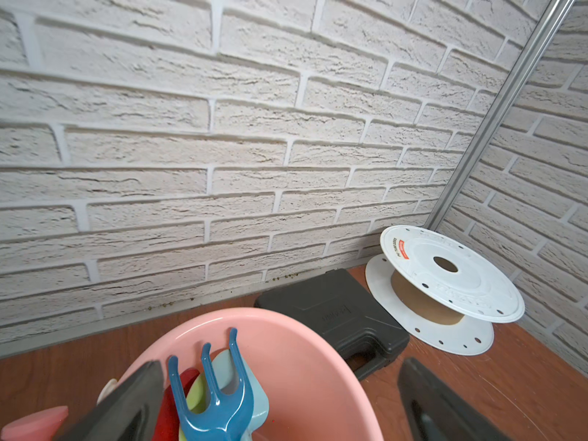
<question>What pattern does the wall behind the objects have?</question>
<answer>The wall has a pattern of rough, pale bricks with lighter joints between them.</answer>
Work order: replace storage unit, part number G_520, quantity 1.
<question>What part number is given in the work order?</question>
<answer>G_520</answer>
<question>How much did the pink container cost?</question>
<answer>I can't tell from the photo what the pink container cost.</answer>
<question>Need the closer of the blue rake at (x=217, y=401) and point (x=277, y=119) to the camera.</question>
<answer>The blue rake at (x=217, y=401).</answer>
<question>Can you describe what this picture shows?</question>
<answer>A pink container holding colourful plastic items, including a blue pronged one, is in front of a black case and a white spool on a brown wooden surface, with a brick-patterned wall behind.</answer>
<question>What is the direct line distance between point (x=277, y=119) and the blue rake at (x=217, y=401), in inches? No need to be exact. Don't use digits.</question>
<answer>Fourteen inches.</answer>
